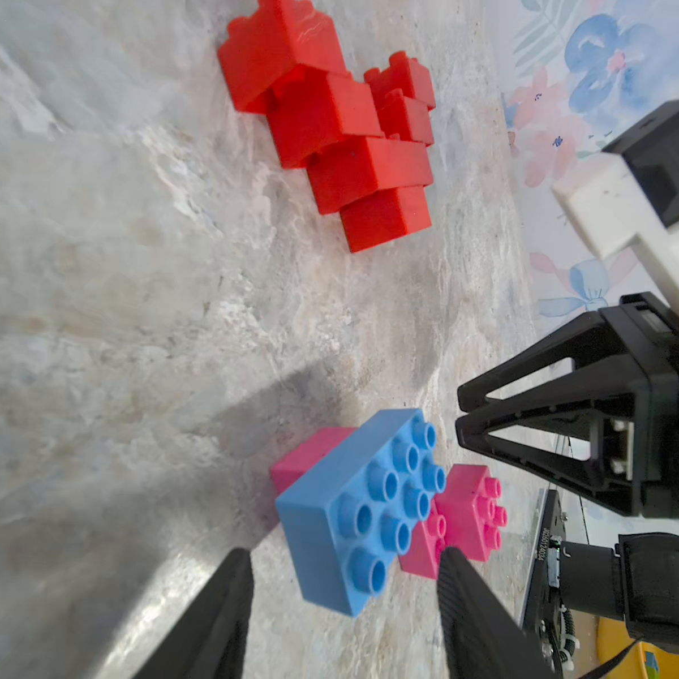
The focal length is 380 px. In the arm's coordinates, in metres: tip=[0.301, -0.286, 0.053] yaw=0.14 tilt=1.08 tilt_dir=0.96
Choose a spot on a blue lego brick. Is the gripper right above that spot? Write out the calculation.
Blue lego brick: pixel (359, 512)
Going straight down, the gripper lands at: (347, 560)
Gap right in the image: about 0.004 m
Gap up in the image: about 0.011 m
Image right, in the arm's axes = (cos(yaw), sin(yaw)) = (cos(0.14), sin(0.14)) = (0.990, 0.140)
Image up, in the arm's axes = (-sin(yaw), cos(yaw)) = (-0.140, 0.990)
Move = gap right * image right + gap up * image up = 0.004 * (0.990, 0.140) + 0.011 * (-0.140, 0.990) = (0.002, 0.011) m
New position = tip + move = (0.301, -0.286) + (0.002, 0.011) = (0.303, -0.275) m
Distance to move = sqrt(0.002^2 + 0.011^2) = 0.011 m
Lined up (within 0.02 m)? 0.011 < 0.02, so yes
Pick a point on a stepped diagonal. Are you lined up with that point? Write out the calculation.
Stepped diagonal: pixel (339, 136)
Going straight down, the gripper lands at: (347, 560)
Gap right in the image: about 0.008 m (as if seen from straight overhead; perspective puts the point's pixel left of the landing spot)
Gap up in the image: about 0.126 m
Image right, in the arm's axes = (cos(yaw), sin(yaw)) = (cos(0.14), sin(0.14)) = (0.990, 0.140)
Image up, in the arm's axes = (-sin(yaw), cos(yaw)) = (-0.140, 0.990)
Move = gap right * image right + gap up * image up = 0.008 * (0.990, 0.140) + 0.126 * (-0.140, 0.990) = (-0.010, 0.126) m
New position = tip + move = (0.301, -0.286) + (-0.010, 0.126) = (0.291, -0.160) m
Distance to move = sqrt((-0.010)^2 + 0.126^2) = 0.126 m
Lined up (within 0.02 m)? 0.126 >= 0.02, so no
